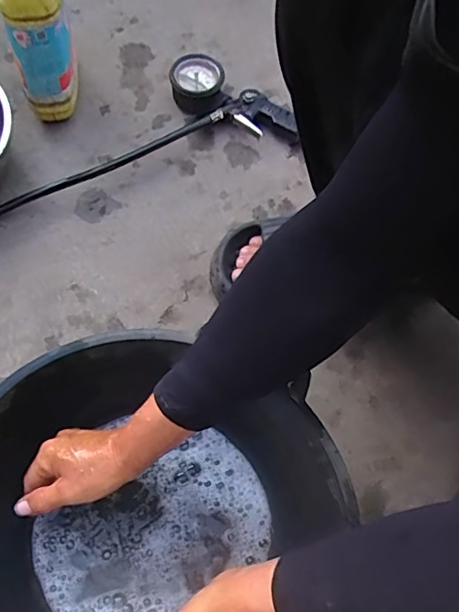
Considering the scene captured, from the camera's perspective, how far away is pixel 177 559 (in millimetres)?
512

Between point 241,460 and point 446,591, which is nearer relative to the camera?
point 446,591

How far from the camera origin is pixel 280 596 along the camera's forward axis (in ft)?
1.240

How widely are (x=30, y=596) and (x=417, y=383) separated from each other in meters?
0.516

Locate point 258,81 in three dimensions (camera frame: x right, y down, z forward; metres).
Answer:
(0.035, -0.309, 0.809)

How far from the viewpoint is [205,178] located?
732 millimetres

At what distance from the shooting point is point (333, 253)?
0.359 meters

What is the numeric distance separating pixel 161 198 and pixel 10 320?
0.843 feet

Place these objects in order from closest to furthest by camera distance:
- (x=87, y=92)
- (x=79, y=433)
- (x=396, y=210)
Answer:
1. (x=396, y=210)
2. (x=79, y=433)
3. (x=87, y=92)

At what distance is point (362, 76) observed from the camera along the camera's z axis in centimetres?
32.2

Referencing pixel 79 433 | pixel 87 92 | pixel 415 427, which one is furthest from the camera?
pixel 87 92

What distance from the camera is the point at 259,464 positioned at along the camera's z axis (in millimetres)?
587

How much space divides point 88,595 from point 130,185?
0.515m

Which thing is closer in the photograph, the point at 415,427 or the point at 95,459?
the point at 95,459

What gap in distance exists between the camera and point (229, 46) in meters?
0.826

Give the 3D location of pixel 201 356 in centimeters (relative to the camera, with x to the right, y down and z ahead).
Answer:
(-2.4, 4.3, 40.6)

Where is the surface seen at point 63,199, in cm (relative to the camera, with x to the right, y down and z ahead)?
(-21.8, -13.1, 67.5)

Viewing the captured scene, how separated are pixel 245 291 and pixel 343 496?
0.216 m

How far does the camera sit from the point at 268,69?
0.815m

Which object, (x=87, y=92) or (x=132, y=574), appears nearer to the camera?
(x=132, y=574)

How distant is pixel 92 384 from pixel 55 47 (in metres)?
0.400

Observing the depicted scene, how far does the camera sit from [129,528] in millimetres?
522

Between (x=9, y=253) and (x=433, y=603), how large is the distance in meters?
0.595
